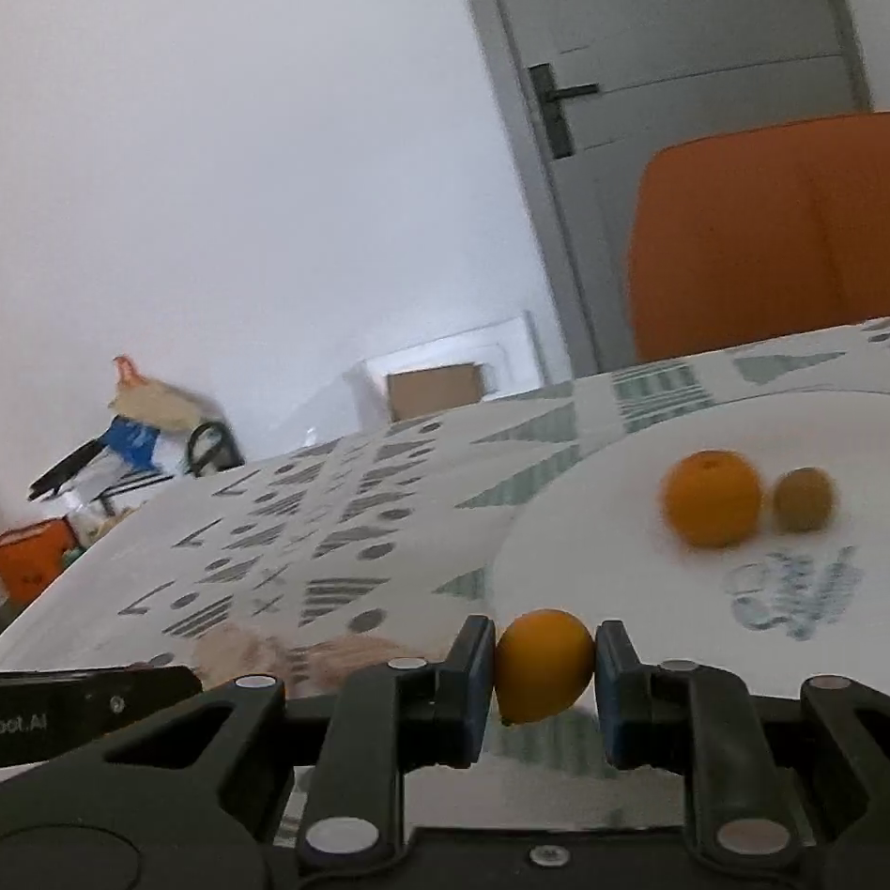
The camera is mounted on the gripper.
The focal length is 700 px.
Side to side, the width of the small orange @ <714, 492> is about 41 millimeters.
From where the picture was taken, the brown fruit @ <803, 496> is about 273 millimeters away.
